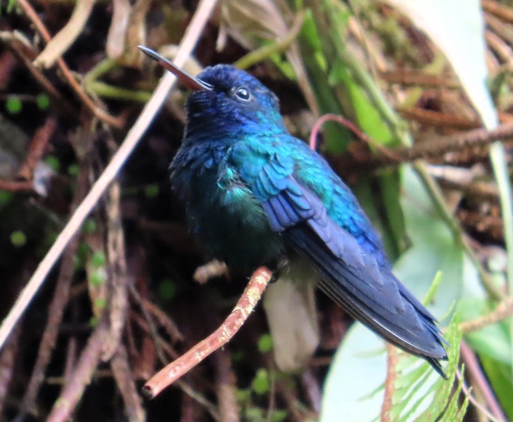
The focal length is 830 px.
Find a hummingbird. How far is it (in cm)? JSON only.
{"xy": [285, 208], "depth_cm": 18.1}
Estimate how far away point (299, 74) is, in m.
0.220
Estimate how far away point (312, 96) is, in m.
0.224
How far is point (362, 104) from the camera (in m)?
0.227
